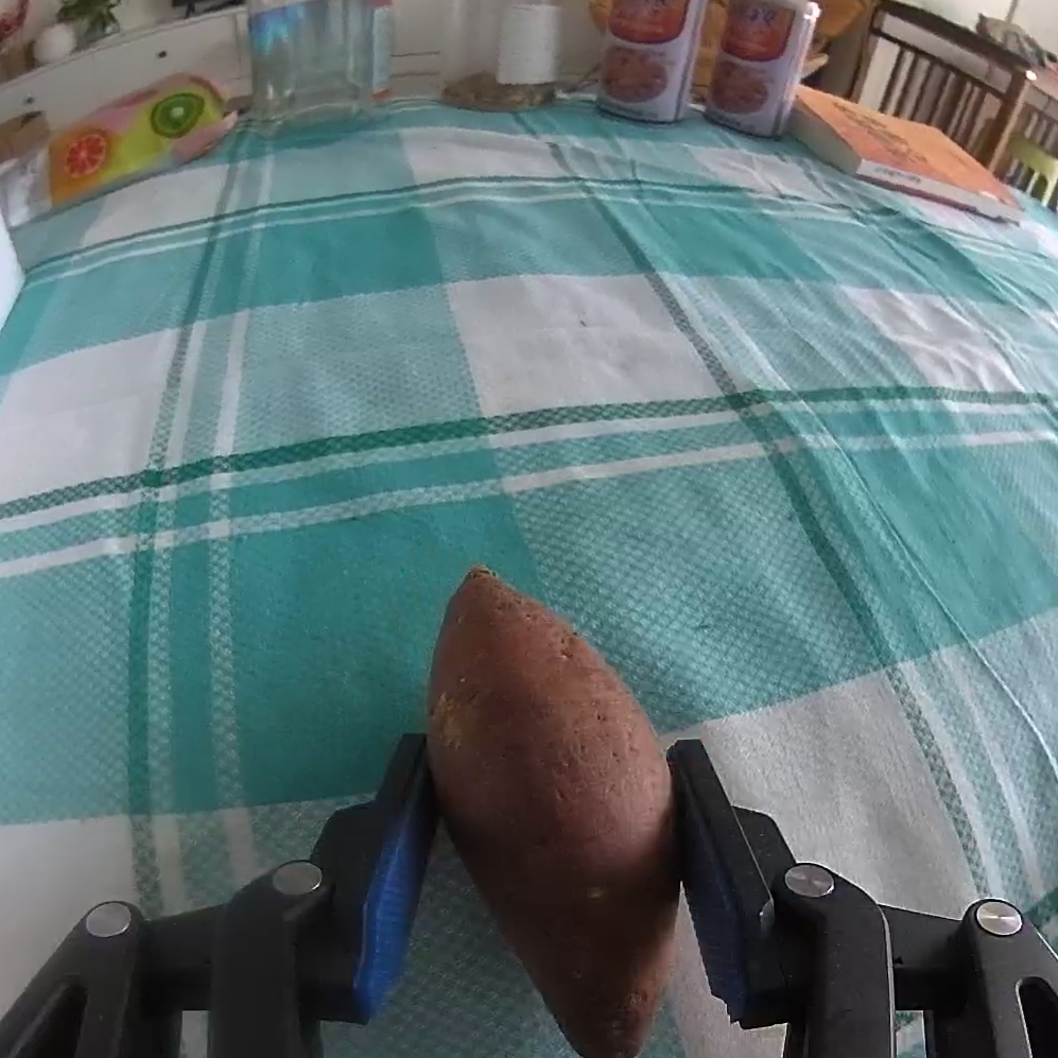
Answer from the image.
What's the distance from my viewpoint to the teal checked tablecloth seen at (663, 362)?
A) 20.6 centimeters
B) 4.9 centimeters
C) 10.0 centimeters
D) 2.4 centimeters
A)
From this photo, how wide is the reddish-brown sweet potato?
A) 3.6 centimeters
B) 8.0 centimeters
A)
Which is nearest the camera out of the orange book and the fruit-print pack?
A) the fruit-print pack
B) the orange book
A)
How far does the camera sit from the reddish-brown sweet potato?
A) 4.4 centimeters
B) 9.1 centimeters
B)
